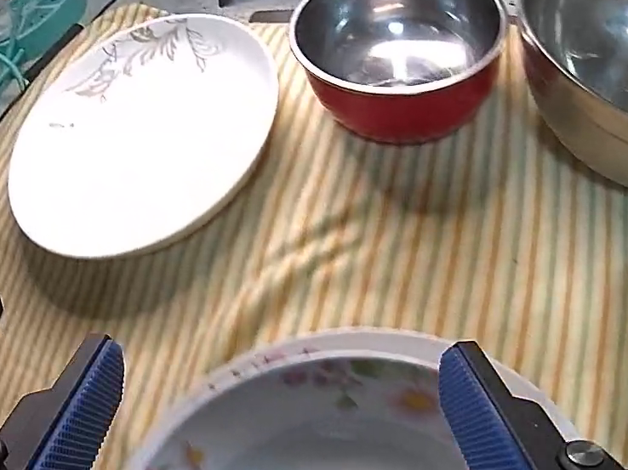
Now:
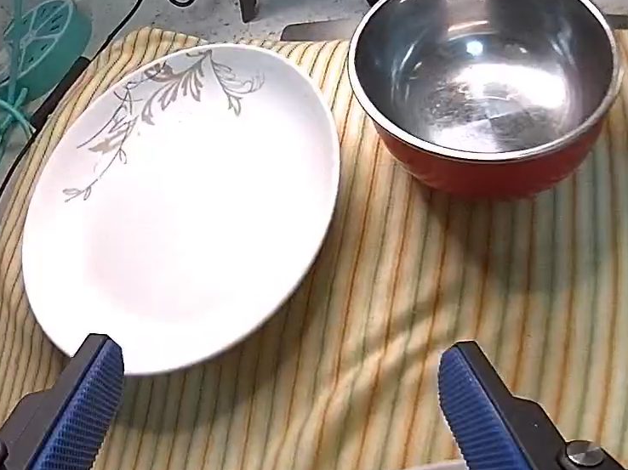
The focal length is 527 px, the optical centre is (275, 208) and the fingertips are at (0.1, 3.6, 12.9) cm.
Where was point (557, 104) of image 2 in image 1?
[455, 66]
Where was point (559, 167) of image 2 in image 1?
[455, 115]
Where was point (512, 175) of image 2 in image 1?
[408, 111]
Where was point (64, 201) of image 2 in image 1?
[49, 131]
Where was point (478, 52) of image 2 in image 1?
[399, 31]
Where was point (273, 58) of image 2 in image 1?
[236, 27]
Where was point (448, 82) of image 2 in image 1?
[374, 54]
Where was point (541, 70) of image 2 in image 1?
[446, 43]
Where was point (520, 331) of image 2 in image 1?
[413, 244]
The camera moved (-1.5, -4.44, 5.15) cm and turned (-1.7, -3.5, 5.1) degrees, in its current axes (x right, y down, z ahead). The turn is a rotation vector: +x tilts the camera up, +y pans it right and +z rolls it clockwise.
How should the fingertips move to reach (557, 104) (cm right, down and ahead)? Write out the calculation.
In image 1: (455, 66)
Lens distortion: too large to triangulate
Depth by eye: about 19.8 cm
Right of the camera: about 12.0 cm
Down from the camera: about -4.4 cm
From the fingertips = (right, down, depth) - fingertips = (12.0, -4.4, 19.8) - (0.1, 3.6, 12.9) = (11.9, -8.0, 6.9) cm
Would the fingertips close on that exact spot? no
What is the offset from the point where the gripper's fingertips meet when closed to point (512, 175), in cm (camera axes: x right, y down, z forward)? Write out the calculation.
In image 1: (408, 111)
Lens distortion: large, but it has little effect on this depth
With the camera's turn undone = (408, 111) rotated by (1.7, 3.5, -5.1) degrees = (434, 80)
Parallax in y = 80 - 175 = -95 px
Pixels from centre = 80 - 208 = -128 px
Depth = (focal length * move down - pixels from centre * move ahead) / parallax = (527 * (-4.44) - (-128) * 5.15) / (-95) = (-2339.88 - (-659.2)) / (-95) = -1680.68 / (-95) = 17.7 cm
Right of the camera: about 8.6 cm
Down from the camera: about -1.2 cm
From the fingertips = (right, down, depth) - fingertips = (8.6, -1.2, 17.7) - (0.1, 3.6, 12.9) = (8.5, -4.8, 4.8) cm
Would the fingertips close on that exact spot? no
